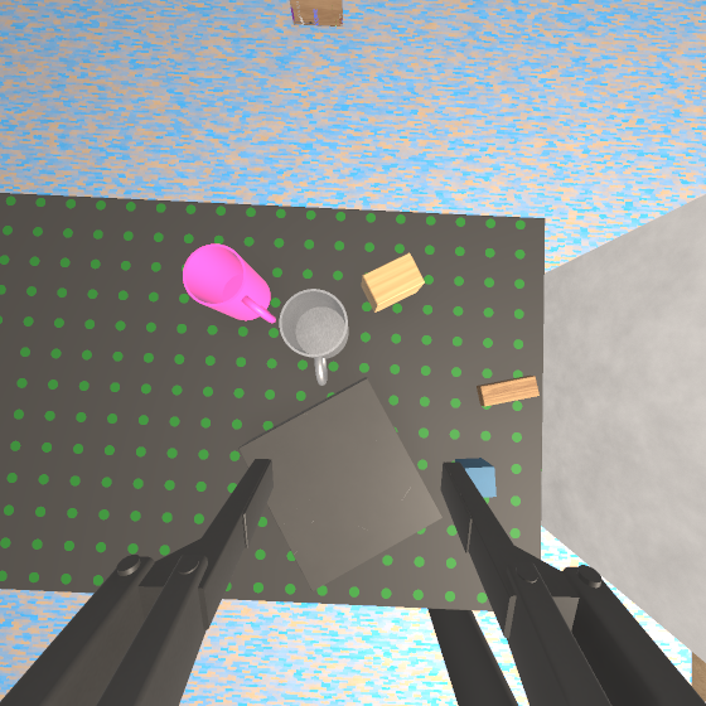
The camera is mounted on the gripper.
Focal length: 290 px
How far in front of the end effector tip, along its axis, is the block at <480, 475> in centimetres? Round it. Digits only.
24
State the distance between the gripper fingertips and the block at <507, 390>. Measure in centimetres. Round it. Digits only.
37
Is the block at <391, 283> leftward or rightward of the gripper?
right
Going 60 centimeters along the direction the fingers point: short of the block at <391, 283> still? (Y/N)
N
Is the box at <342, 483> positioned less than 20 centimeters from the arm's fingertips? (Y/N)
N
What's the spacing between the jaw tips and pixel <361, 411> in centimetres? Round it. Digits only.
27
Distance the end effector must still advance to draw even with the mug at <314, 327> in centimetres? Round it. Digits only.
33
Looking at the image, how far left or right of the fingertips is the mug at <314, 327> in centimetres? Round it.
left by 7
